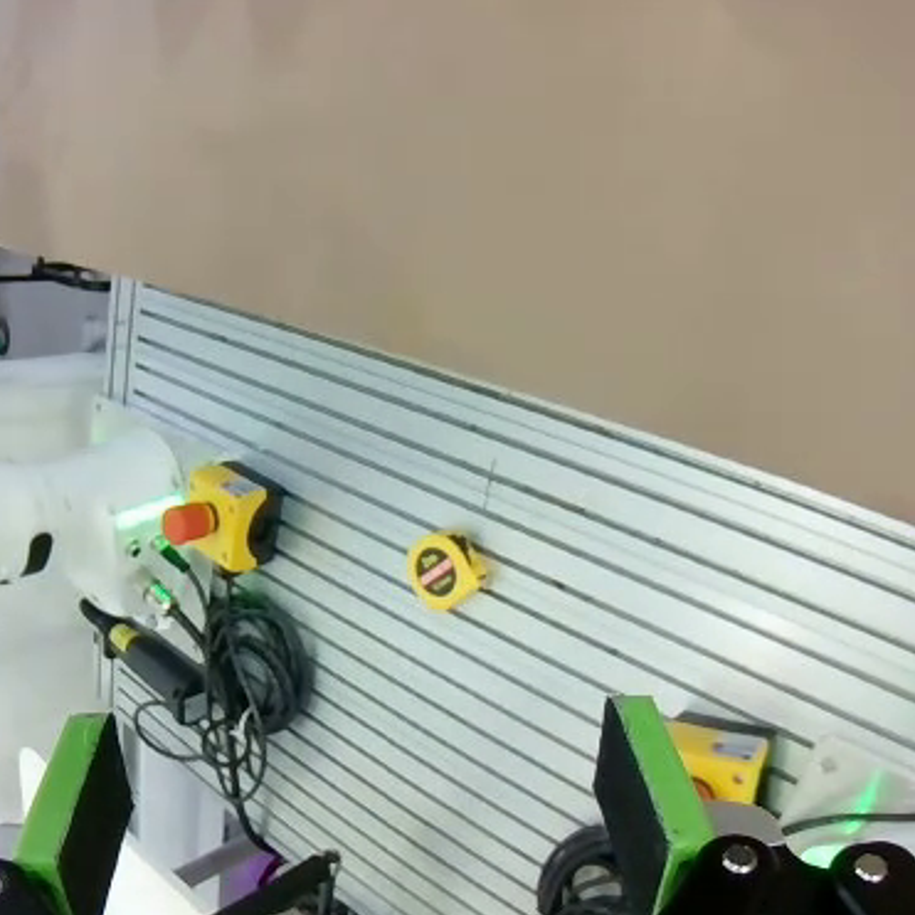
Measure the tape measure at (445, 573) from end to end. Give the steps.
Physical size ≈ 5.6 cm
Endpoints: (423, 539), (463, 599)
Apparent size = √((463 - 423)² + (599 - 539)²) = 72 px
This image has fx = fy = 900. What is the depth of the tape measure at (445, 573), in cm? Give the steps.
Distance = focal length × physical size / apparent size = 900 × 5.6 / 72 = 70.0 cm
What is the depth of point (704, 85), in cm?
37.5
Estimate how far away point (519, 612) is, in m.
0.672
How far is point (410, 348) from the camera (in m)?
0.525
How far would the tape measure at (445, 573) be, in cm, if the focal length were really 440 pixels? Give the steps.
Distance = focal length × physical size / apparent size = 440 × 5.6 / 72 = 34.2 cm
